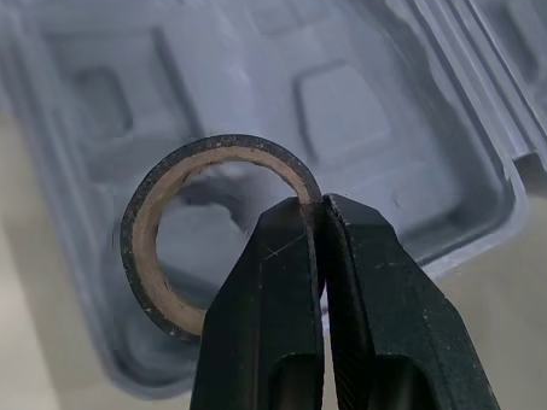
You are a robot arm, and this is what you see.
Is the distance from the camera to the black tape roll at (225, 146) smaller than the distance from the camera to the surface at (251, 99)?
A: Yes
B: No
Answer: A
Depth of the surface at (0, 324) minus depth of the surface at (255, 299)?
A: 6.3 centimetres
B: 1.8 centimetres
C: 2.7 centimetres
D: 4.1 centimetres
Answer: A
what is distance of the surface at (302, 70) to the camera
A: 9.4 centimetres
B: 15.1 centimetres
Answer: B
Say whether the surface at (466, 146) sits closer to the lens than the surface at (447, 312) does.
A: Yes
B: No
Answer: B
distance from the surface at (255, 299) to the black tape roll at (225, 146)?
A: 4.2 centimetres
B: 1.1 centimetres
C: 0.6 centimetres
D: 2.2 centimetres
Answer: A
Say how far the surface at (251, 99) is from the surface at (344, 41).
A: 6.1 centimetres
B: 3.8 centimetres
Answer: B
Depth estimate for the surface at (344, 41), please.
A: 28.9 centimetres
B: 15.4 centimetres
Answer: B
